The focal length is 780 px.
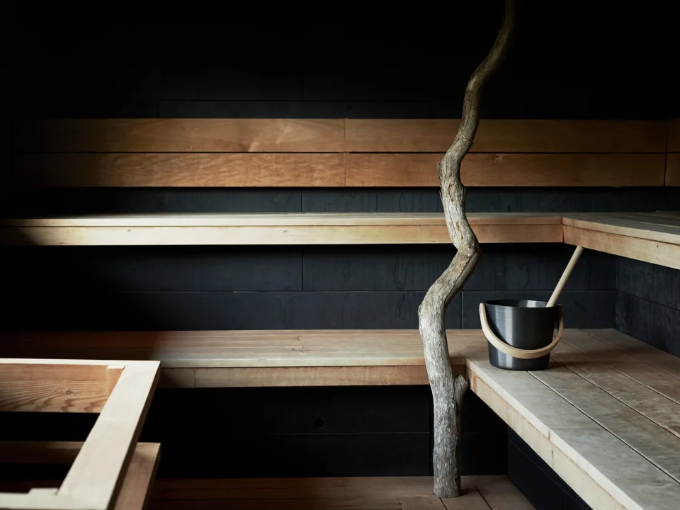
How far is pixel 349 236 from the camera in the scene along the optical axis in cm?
306

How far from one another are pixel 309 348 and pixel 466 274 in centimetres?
70

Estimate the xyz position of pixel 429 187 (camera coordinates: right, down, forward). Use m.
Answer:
(0.40, -0.30, 3.51)

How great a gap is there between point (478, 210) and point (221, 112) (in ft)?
4.04

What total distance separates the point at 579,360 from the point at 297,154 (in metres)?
1.44

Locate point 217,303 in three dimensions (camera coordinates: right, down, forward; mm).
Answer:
(-552, 218, 3479)

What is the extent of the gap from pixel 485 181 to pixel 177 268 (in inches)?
55.9

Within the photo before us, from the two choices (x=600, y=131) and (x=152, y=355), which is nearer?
(x=152, y=355)

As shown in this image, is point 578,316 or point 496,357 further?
point 578,316

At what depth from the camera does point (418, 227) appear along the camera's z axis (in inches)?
122

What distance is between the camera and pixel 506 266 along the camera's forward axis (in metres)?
3.57

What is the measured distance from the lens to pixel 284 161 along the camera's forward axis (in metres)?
3.41

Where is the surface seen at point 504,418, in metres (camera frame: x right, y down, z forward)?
(0.53, 0.53, 2.57)

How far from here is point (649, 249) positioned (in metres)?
2.53

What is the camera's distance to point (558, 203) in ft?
11.8

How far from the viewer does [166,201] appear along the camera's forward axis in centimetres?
345

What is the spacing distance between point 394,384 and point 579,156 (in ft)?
4.56

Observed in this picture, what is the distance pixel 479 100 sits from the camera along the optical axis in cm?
290

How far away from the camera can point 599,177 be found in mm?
3559

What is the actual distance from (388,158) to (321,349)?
3.01 ft

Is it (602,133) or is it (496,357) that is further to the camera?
(602,133)
